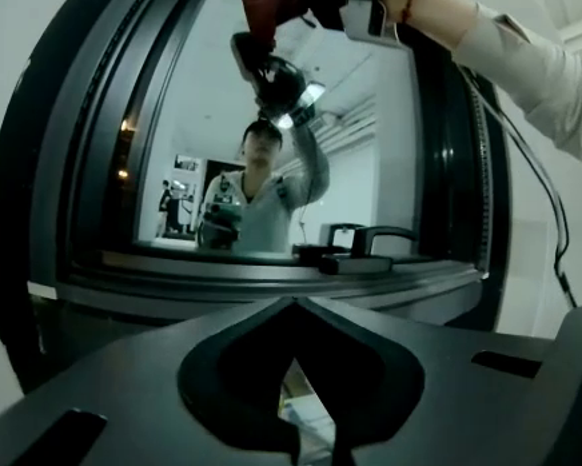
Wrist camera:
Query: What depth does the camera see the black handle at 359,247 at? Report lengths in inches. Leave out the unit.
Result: 10.5
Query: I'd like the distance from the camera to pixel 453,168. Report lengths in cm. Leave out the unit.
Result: 41.3
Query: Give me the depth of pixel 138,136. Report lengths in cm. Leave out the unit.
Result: 22.4
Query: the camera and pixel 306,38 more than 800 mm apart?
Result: Yes.
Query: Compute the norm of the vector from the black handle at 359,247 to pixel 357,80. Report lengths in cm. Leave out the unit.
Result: 249.5
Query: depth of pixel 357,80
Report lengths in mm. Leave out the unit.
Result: 1882
